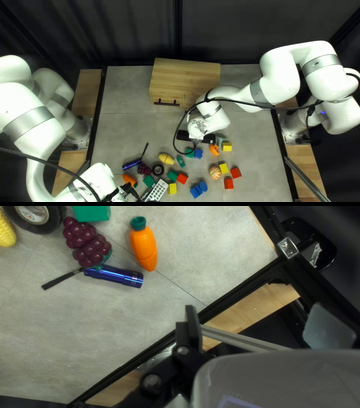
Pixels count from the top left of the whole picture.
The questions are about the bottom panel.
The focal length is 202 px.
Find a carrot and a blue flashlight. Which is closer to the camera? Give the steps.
Carrot: at (145, 246), depth ~ 27.1 cm
Blue flashlight: at (116, 276), depth ~ 31.2 cm
Compare the depths: 27.1 < 31.2
Closer: carrot
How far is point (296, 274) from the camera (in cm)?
32.2
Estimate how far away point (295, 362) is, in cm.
7.7
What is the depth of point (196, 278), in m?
0.36
